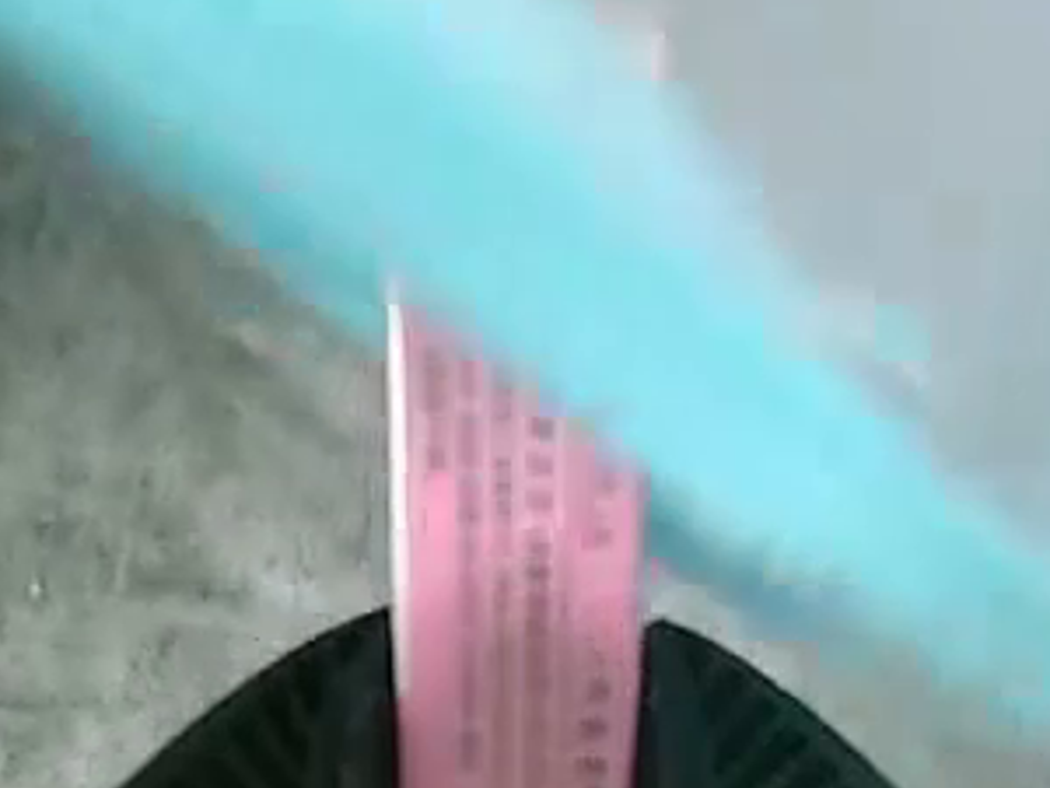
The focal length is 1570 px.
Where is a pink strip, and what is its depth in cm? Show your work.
Pixel: (516, 593)
Opposite edges: (394, 606), (646, 600)
Span in the image = sqrt((646 - 394)^2 + (606 - 600)^2) = 252 px
True span: about 1.9 cm
Depth = focal length * true span / span in the image = 1570 * 1.9 / 252 = 11.8 cm
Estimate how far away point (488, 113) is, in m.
0.10
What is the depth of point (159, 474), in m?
0.18
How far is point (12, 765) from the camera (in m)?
0.20
